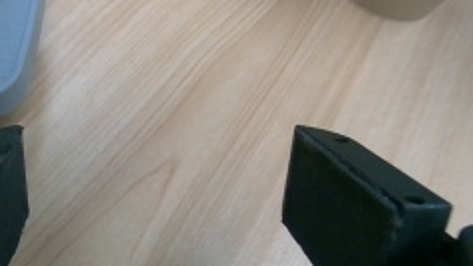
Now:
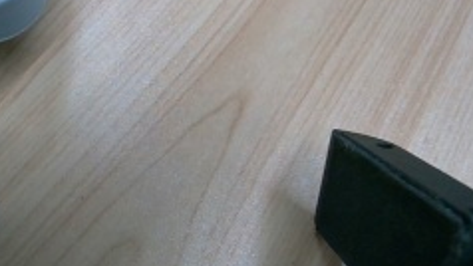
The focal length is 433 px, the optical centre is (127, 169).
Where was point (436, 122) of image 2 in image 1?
hidden
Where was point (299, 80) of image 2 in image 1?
[217, 150]
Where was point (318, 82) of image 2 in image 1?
[231, 153]
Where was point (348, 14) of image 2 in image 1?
[256, 101]
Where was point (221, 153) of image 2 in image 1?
[156, 205]
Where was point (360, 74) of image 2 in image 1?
[262, 148]
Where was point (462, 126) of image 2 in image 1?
hidden
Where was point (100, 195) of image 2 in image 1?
[63, 235]
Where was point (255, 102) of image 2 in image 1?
[183, 166]
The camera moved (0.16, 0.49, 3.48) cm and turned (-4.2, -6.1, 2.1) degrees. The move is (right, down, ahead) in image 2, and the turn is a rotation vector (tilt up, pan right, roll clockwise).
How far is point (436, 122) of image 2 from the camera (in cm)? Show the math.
Match in image 1: hidden, so can't triangulate
Estimated depth ≈ 11.5 cm
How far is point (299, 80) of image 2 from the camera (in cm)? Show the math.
Match in image 1: (217, 150)
Lens distortion: small
Without the rotation = (217, 150) rotated by (4.2, 6.1, -2.1) degrees = (266, 113)
Disparity in x = 266 - 299 = -33 px
Pixels from centre = 266 - 127 = 139 px
Depth = (focal length · move right - pixels from centre · move ahead) / disparity = (433 · 0.16 - 139 · 3.48) / (-33) = (69.28 - 483.72) / (-33) = -414.44 / (-33) = 12.6 cm
